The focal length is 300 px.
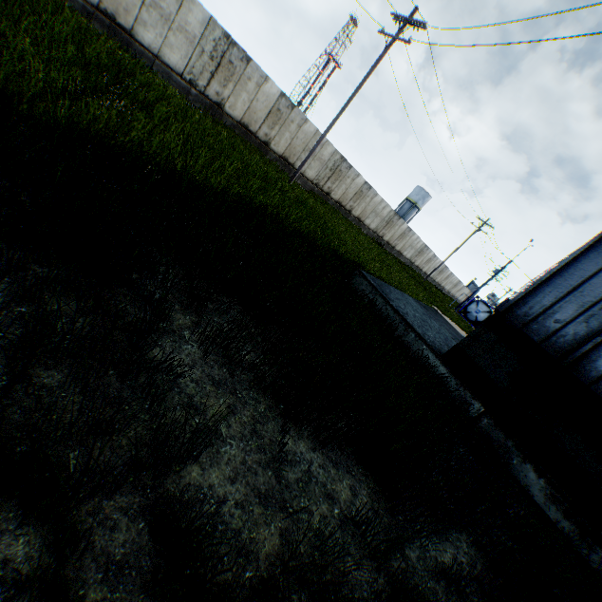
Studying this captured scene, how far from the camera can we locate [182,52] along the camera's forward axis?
1425 centimetres

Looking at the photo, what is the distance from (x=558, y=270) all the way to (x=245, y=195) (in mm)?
6915

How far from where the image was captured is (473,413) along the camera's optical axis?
6.24 metres

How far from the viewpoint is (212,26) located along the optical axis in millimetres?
14104

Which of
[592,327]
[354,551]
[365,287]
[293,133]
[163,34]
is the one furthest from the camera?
[293,133]

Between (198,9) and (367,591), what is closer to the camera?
(367,591)

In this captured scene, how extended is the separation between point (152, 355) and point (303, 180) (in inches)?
887

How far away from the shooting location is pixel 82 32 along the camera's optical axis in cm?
991

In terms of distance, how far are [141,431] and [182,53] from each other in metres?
18.1

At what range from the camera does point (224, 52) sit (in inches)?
592

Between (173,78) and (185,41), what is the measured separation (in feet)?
5.37

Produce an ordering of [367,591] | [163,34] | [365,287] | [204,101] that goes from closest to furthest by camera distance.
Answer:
[367,591]
[365,287]
[163,34]
[204,101]

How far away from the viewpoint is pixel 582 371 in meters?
5.67

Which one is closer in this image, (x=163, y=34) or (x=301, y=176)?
(x=163, y=34)

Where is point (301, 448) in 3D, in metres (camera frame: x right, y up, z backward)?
(0.00, -1.38, -2.84)

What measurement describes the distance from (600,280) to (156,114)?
10327 mm

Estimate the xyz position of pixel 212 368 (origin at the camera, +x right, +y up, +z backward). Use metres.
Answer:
(-0.83, -0.64, -2.85)

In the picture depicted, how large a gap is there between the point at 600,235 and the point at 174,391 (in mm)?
8227

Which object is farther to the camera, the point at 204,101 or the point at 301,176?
the point at 301,176

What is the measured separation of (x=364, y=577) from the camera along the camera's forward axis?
2.28 metres

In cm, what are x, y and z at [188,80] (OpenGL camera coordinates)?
(-561, 1099, -1511)

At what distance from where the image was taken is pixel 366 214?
29.5 meters

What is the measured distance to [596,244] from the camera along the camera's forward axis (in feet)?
20.3
